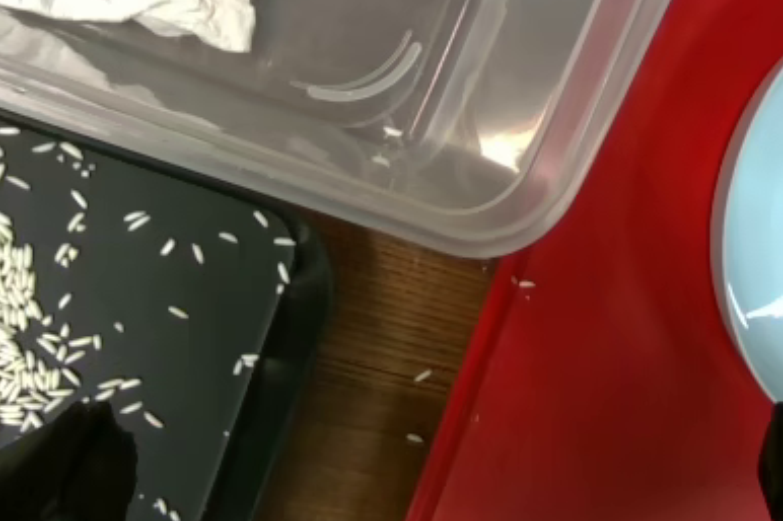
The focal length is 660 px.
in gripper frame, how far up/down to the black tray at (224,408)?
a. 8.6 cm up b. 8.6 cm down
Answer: b
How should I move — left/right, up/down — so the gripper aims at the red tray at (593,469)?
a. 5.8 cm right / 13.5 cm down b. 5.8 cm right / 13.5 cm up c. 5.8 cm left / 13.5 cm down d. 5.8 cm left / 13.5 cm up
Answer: a
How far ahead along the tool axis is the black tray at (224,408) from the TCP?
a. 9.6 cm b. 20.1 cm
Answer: a
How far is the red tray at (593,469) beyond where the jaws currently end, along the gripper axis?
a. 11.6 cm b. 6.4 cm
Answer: a
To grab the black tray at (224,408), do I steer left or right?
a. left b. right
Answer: a
